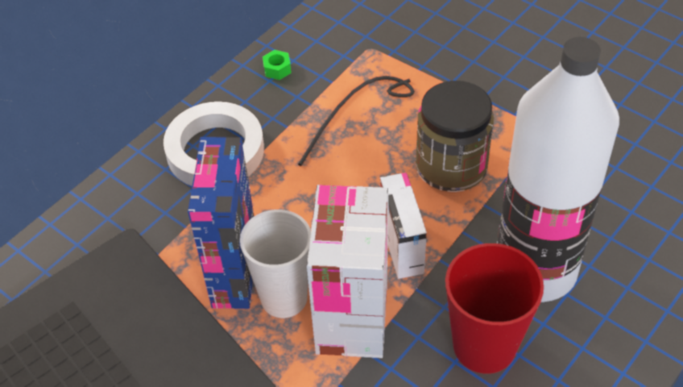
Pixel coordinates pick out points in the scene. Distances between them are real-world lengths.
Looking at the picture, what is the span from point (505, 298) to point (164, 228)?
38.2cm

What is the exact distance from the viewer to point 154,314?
1020 mm

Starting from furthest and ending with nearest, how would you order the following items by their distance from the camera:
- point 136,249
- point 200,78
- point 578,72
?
1. point 200,78
2. point 136,249
3. point 578,72

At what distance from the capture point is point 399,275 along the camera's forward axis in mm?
1045

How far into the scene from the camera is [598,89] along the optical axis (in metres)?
0.834

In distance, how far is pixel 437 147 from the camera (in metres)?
1.065

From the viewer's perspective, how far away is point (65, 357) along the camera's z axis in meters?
0.990

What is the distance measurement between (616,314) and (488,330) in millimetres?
192

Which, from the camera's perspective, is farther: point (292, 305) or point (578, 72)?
point (292, 305)

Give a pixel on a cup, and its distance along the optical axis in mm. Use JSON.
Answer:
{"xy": [491, 297], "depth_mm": 988}

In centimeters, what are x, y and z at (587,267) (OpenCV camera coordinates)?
(25.9, 7.8, 105.4)

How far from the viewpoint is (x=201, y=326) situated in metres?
1.009

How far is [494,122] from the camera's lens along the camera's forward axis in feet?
3.889

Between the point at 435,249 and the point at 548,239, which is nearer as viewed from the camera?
the point at 548,239

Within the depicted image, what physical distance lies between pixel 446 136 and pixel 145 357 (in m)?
0.382

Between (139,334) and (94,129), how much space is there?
4.491 ft

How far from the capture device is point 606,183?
112.3 cm

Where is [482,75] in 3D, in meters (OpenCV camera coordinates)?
(0.174, -0.146, 1.236)
